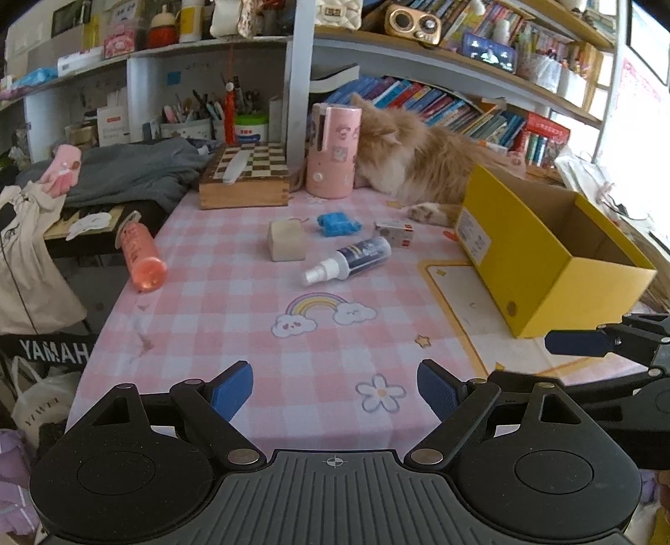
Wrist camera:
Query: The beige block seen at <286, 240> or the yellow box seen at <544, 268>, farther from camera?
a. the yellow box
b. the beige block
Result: b
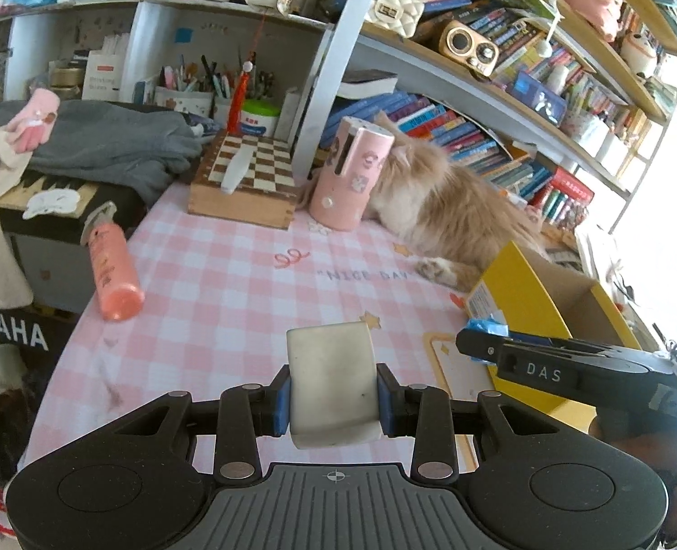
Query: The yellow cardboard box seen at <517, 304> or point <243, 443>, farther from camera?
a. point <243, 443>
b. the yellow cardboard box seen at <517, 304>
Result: b
